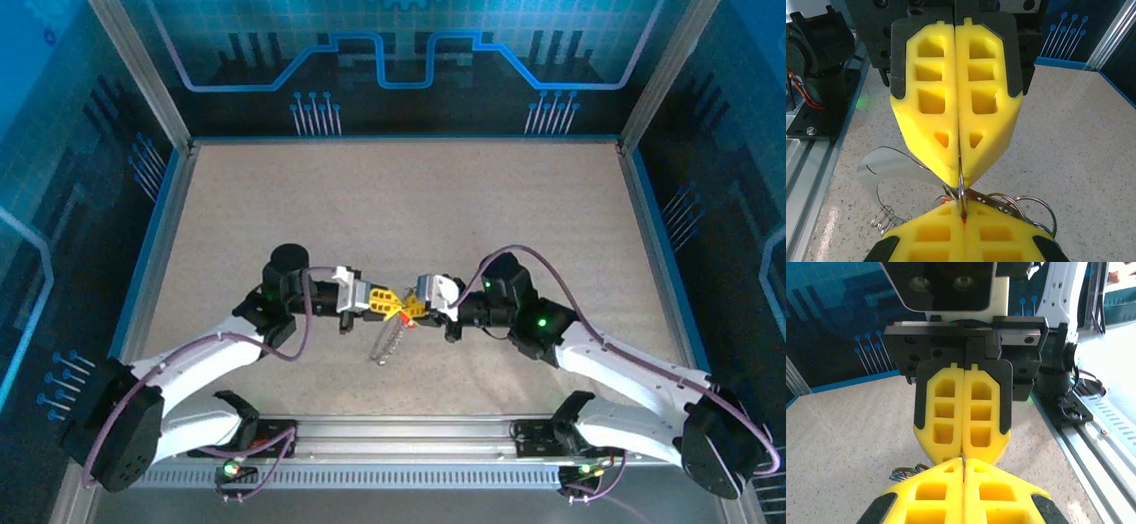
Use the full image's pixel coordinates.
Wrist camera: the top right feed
Centering the claw on the key at pixel (962, 201) means moving it one millimetre to the left and sixteen millimetres up.
From the viewpoint of this photo, the key at pixel (962, 201) is seventy-seven millimetres away.
